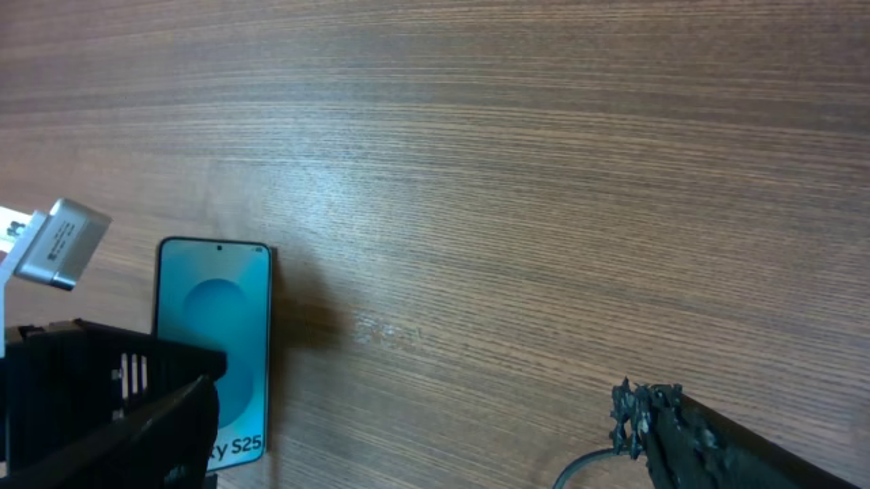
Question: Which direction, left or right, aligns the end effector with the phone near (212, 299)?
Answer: left

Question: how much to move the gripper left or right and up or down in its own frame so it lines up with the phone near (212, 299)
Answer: left: 13.4cm, then down: 7.1cm

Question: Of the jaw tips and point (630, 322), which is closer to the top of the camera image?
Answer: point (630, 322)

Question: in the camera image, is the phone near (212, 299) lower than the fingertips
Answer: no

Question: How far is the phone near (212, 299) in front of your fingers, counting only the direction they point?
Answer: about 15.6cm

